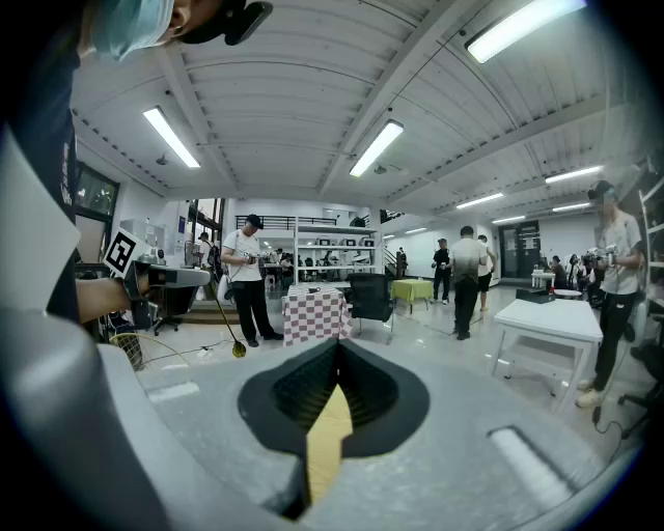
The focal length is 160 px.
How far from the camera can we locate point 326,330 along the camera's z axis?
5.805 feet

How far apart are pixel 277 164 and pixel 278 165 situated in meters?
0.05

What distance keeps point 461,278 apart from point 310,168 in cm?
333.8

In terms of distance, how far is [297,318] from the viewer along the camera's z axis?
1.69 m

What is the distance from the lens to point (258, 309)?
6.519ft

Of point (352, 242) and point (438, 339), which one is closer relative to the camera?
point (438, 339)

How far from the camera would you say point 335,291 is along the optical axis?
1820mm

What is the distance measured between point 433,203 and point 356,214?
273.9 cm

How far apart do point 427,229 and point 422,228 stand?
10.22 inches

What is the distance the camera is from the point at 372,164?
2.78m

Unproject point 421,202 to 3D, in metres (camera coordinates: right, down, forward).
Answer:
(2.859, -1.917, 4.502)

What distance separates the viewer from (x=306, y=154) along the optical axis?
2.47 metres

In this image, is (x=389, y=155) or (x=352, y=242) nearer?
(x=389, y=155)

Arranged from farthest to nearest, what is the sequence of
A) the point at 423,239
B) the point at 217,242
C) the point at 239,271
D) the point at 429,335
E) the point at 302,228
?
1. the point at 217,242
2. the point at 423,239
3. the point at 302,228
4. the point at 429,335
5. the point at 239,271

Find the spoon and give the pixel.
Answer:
[238, 348]

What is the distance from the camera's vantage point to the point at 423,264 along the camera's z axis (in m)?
5.59

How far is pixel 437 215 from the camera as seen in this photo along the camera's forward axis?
190.99 inches

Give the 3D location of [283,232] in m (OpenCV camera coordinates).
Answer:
(-2.185, -1.293, 6.697)
